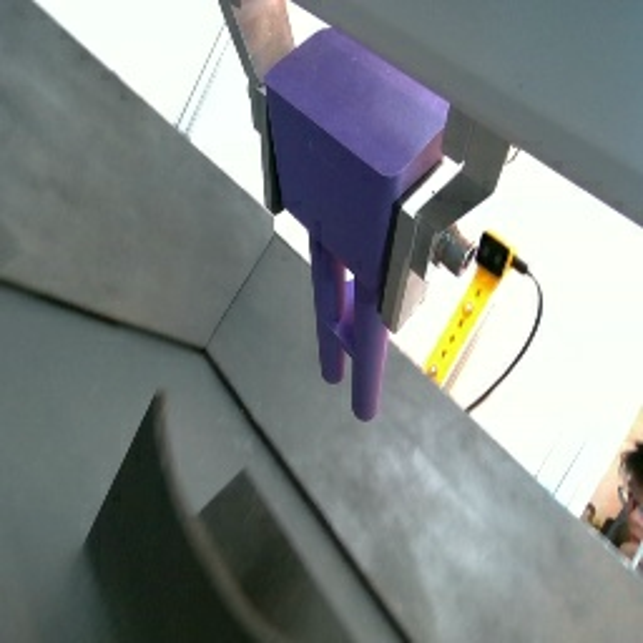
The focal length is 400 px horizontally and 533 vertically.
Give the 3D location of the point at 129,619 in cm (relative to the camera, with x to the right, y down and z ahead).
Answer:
(-8.7, 10.4, 18.3)

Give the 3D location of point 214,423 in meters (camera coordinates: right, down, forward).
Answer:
(-0.101, 0.076, 0.400)

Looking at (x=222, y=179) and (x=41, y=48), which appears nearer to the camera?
(x=41, y=48)

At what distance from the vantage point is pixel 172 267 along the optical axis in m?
0.468

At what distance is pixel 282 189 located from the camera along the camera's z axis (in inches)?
5.81

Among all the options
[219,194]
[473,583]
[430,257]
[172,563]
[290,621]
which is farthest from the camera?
[219,194]

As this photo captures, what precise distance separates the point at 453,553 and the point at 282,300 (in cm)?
32.1

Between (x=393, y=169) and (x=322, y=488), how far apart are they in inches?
12.83

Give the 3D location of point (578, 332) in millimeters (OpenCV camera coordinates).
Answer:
(342, 8, 502)

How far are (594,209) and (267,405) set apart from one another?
0.473 m

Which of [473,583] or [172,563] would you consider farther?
[473,583]

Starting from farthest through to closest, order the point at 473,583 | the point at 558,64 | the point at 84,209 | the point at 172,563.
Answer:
the point at 84,209
the point at 473,583
the point at 172,563
the point at 558,64

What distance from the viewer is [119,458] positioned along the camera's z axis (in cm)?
27.1

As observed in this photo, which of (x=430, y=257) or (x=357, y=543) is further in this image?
(x=357, y=543)

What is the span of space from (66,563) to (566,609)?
1.281 feet

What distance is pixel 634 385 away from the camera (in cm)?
45.5

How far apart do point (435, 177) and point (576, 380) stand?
487 millimetres

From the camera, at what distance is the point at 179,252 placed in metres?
0.481

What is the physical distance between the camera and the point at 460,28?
0.069m

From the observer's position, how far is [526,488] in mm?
409

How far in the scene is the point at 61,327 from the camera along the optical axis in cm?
33.8

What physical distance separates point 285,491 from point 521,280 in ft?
1.341

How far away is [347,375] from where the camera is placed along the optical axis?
0.486 m
